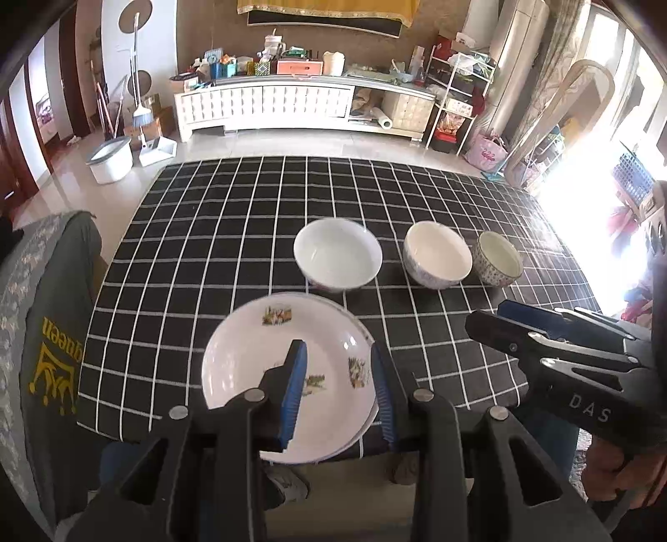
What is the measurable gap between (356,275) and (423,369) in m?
0.155

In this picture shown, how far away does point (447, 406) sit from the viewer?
0.070 metres

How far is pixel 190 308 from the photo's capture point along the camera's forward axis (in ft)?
0.995

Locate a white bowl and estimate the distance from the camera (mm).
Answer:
(338,252), 362 mm

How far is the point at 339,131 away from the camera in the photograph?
5.189 ft

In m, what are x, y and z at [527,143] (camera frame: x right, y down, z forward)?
(1.573, -1.129, 1.455)

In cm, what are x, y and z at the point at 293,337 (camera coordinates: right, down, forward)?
(-5.0, 6.6, 28.3)

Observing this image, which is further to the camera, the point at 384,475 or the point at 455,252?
the point at 384,475

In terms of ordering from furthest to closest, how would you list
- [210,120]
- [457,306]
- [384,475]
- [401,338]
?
[210,120] > [384,475] > [457,306] > [401,338]

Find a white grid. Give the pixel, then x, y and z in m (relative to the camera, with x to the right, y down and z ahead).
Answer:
[217, 234], at (-0.196, -0.074, 0.380)

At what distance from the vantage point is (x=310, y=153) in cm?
135.1

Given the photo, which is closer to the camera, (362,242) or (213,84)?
(362,242)

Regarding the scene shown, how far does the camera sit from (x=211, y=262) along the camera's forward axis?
13.71 inches

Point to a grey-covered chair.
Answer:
(46, 317)

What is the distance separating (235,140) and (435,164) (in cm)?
134.2

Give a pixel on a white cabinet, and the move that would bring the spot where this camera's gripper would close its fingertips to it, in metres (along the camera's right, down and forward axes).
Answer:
(300,102), offset (-0.233, -1.148, 1.187)

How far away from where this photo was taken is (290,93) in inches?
49.16

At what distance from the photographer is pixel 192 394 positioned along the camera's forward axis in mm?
244

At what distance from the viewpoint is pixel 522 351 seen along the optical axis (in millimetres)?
95

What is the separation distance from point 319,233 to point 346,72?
4.970 ft

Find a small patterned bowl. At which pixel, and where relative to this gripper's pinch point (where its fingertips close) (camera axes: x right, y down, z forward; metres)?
[498,259], offset (0.288, -0.071, 0.261)

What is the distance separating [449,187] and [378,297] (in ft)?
1.299
